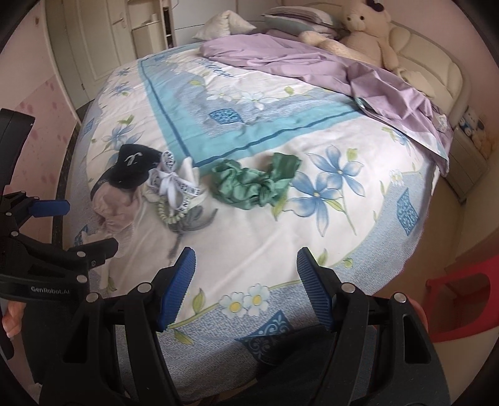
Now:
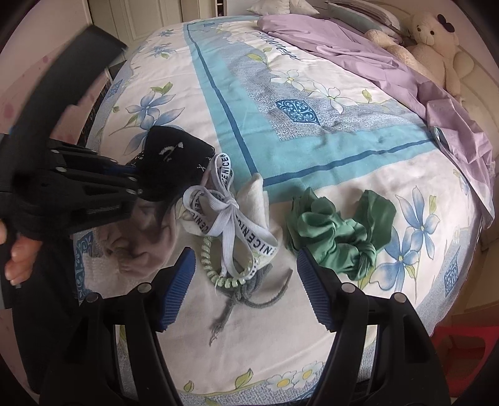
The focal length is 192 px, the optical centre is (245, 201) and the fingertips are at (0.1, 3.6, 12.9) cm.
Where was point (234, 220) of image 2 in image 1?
[173, 180]
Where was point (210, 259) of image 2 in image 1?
[163, 211]
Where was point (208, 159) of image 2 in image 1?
[159, 158]
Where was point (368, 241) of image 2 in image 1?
[267, 178]
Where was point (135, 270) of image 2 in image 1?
[117, 223]
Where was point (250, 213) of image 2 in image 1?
[184, 177]
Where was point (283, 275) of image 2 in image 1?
[212, 213]
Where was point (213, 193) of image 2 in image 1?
[161, 171]
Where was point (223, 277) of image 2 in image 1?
[171, 217]
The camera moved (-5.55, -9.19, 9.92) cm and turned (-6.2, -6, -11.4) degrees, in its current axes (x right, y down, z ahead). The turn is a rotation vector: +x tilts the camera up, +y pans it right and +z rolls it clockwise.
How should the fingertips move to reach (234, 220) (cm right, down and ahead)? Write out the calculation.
Match in image 1: (173, 180)
Lens distortion: small
Corrected for the turn = (173, 180) rotated by (6.2, 6, 11.4) degrees = (201, 148)
Disparity in y = 148 − 220 = -72 px
Pixels from centre = 148 − 201 = -53 px
Depth = (focal length × move down − pixels from centre × move ahead) / disparity = (192 × (-9.19) − (-53) × 9.92) / (-72) = (-1764.48 − (-525.76)) / (-72) = -1238.72 / (-72) = 17.2 cm
Right of the camera = (x − centre x) × depth / focal length = (234 − 245) × 17.2 / 192 = -1.0 cm
Down from the camera = (y − centre y) × depth / focal length = (220 − 201) × 17.2 / 192 = 1.7 cm
From the fingertips = (right, down, depth) − fingertips = (-1.0, 1.7, 17.2) − (0.1, 3.6, 12.9) = (-1.1, -1.9, 4.3) cm
If I closed now, would that point be between the fingertips? no
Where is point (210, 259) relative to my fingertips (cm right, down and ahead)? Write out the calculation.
Match in image 1: (163, 211)
Lens distortion: small
Corrected for the turn = (163, 211) rotated by (6.2, 6, 11.4) degrees = (187, 176)
Disparity in y = 176 − 259 = -83 px
Pixels from centre = 176 − 201 = -25 px
Depth = (focal length × move down − pixels from centre × move ahead) / disparity = (192 × (-9.19) − (-25) × 9.92) / (-83) = (-1764.48 − (-248)) / (-83) = -1516.48 / (-83) = 18.3 cm
Right of the camera ≈ -3.5 cm
Down from the camera ≈ 5.7 cm
From the fingertips = (right, down, depth) − fingertips = (-3.5, 5.7, 18.3) − (0.1, 3.6, 12.9) = (-3.6, 2.1, 5.4) cm
If I closed now, would that point be between the fingertips? no
